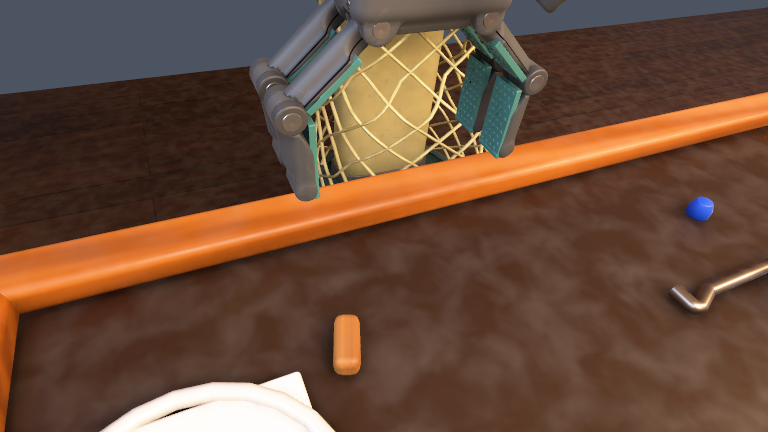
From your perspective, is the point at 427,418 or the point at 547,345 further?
the point at 547,345

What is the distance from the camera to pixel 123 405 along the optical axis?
384mm

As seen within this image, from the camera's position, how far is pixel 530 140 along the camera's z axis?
2.109 m

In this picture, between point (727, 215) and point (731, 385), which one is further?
point (727, 215)

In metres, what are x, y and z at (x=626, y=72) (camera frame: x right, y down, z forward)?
(1.413, -0.836, 2.730)

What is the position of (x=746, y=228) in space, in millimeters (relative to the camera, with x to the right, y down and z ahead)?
(473, 16, 611)

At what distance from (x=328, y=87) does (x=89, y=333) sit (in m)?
0.369

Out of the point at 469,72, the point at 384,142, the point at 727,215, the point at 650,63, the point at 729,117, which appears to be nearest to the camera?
the point at 469,72

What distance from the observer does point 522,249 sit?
0.552 m

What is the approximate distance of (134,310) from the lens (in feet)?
1.478

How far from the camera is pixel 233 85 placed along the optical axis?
7.440 feet

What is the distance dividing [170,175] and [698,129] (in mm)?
1634

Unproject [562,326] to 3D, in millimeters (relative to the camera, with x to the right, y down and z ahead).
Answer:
(181, 112, 475)

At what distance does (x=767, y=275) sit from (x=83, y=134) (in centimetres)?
216.7

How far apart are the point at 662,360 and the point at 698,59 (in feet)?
10.625

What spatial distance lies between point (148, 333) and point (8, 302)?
12.1 cm

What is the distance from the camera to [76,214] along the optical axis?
1.558m

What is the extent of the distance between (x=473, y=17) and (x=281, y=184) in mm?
1593

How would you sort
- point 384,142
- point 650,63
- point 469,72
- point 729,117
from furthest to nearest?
point 650,63 > point 384,142 > point 729,117 > point 469,72

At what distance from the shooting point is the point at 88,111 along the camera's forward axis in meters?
2.009

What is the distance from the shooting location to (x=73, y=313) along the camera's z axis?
1.454ft

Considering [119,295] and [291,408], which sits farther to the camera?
[119,295]

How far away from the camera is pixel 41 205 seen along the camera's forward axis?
5.171 feet
